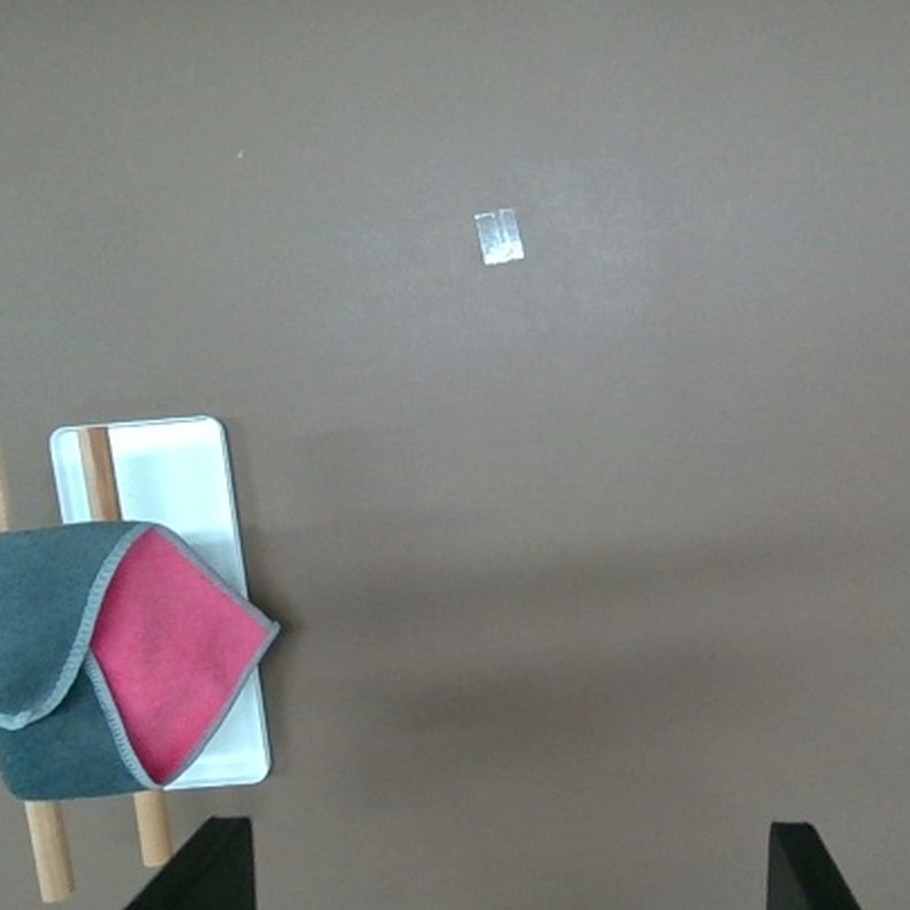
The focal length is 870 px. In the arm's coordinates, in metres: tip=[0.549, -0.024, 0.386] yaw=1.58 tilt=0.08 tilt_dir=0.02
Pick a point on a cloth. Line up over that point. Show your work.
Cloth: at (111, 645)
Where the gripper would land: (554, 500)
Gap right in the image ~ -0.225 m
Gap up in the image ~ -0.050 m
Image right, in the arm's axes = (cos(yaw), sin(yaw)) = (cos(1.58), sin(1.58)) = (-0.009, 1.000)
Image up, in the arm's axes = (-sin(yaw), cos(yaw)) = (-1.000, -0.009)
Move = gap right * image right + gap up * image up = -0.225 * (-0.009, 1.000) + (-0.050) * (-1.000, -0.009) = (0.052, -0.225) m
Goal = tip + move = (0.549, -0.024) + (0.052, -0.225) = (0.601, -0.249) m
Length of the move = sqrt(0.052**2 + (-0.225)**2) = 0.231 m
Lined up before moving (within 0.02 m)? 0.231 >= 0.02, so no
